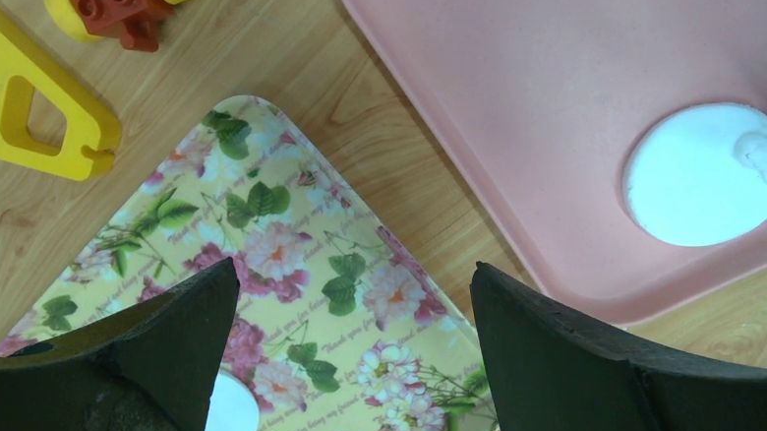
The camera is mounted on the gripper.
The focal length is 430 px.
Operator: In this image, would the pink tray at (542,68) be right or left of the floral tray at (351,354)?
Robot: Right.
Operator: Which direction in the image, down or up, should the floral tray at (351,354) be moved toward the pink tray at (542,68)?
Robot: Up.
